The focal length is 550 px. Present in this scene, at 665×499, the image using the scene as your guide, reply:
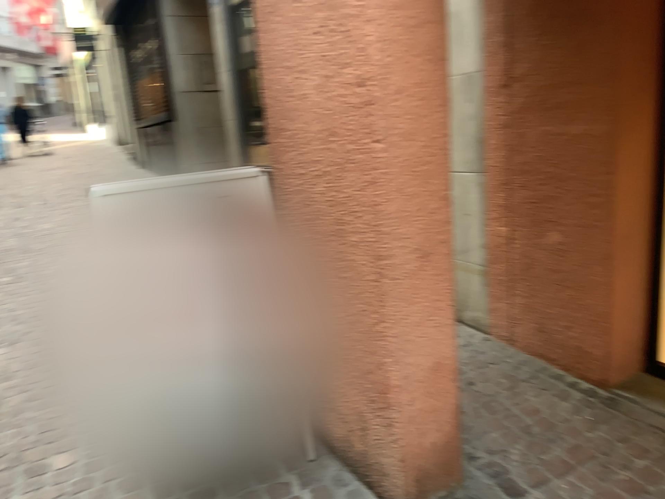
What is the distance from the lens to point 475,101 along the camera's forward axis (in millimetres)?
2699

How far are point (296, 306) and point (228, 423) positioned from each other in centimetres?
69

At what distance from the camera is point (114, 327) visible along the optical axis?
1.96 metres

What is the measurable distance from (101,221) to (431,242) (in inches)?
44.8

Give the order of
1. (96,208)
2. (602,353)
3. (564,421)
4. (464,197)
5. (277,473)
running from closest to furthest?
(96,208) < (277,473) < (564,421) < (602,353) < (464,197)

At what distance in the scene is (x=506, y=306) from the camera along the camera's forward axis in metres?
2.80

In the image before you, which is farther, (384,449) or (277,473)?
(277,473)

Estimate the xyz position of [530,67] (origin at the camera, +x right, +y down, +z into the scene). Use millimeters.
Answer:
(887, -795, 2404)

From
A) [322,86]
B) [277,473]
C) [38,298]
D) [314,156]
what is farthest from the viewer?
[38,298]

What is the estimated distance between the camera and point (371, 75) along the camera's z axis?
5.21 feet

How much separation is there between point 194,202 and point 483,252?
1550 mm

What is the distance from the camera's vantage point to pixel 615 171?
2.26 metres

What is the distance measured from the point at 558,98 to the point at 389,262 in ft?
4.01

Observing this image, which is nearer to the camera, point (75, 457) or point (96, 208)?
point (96, 208)

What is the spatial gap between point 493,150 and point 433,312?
1.16m

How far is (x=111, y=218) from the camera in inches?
76.1

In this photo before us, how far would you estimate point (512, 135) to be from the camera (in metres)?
2.56

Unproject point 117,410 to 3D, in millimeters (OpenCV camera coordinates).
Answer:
(-991, 759, 2600)

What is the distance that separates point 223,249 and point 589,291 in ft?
5.23

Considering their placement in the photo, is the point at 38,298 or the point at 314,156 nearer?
the point at 314,156

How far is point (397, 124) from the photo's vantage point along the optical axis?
1630mm

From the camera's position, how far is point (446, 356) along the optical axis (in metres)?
1.91

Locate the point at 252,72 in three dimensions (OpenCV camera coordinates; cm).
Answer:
(-28, -66, 206)
